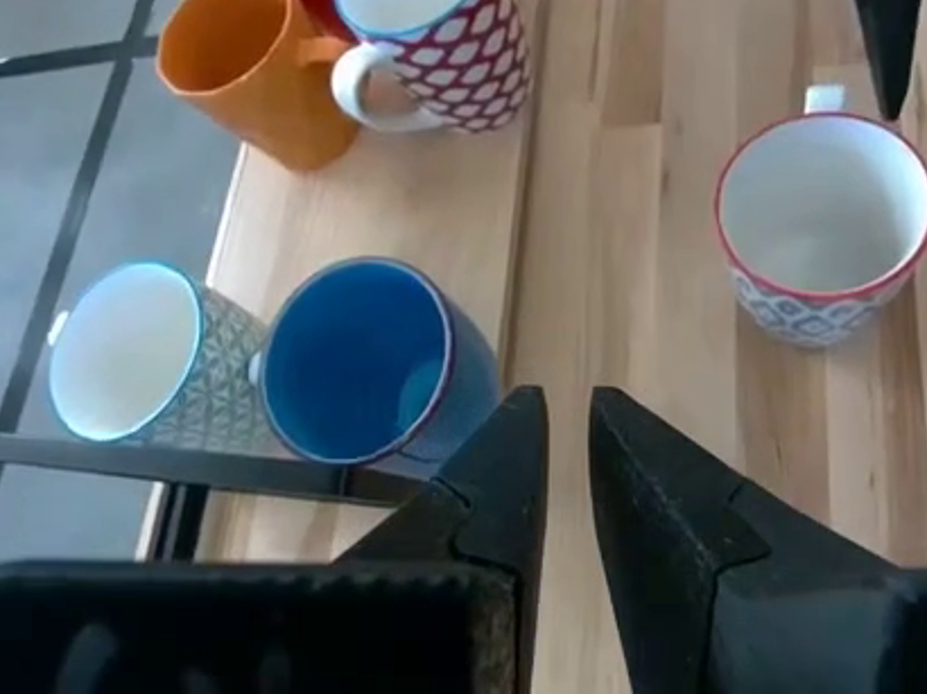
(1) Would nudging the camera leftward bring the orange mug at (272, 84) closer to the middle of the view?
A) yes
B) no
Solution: A)
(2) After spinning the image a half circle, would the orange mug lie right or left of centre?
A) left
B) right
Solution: B)
